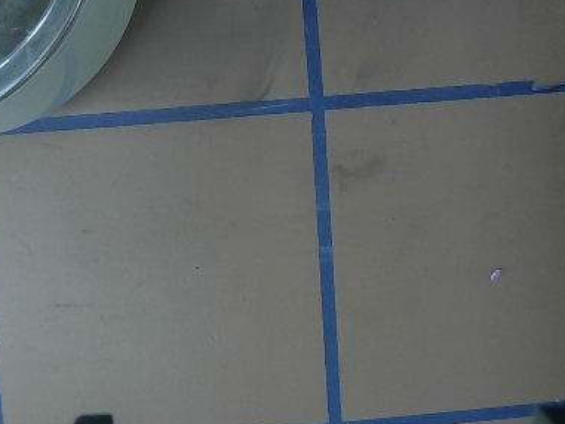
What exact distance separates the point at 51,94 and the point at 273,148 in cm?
15.7

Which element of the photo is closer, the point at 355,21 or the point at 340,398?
the point at 355,21

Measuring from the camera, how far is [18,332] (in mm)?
489

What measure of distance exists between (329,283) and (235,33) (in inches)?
7.43

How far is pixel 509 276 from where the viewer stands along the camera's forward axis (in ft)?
1.649

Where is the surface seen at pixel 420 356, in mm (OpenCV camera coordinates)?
(100, 105, 510)

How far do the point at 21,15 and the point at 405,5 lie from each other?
24.9 cm

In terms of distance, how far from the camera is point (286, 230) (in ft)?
1.597

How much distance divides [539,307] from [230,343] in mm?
226

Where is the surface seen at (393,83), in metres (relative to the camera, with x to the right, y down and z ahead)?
(0.077, -0.089, 0.472)

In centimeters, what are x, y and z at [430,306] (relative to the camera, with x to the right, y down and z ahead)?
(10.7, 6.8, 50.3)

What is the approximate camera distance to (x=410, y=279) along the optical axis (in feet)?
1.636

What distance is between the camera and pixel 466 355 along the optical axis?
0.512m

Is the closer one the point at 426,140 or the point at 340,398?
the point at 426,140

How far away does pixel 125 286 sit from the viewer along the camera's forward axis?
0.488 m

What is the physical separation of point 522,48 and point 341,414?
11.53 inches

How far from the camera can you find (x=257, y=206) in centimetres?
48.2

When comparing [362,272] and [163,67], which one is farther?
[362,272]

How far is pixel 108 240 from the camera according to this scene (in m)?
0.481

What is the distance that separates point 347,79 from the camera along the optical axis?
470 millimetres

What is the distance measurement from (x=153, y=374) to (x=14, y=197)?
0.523 feet
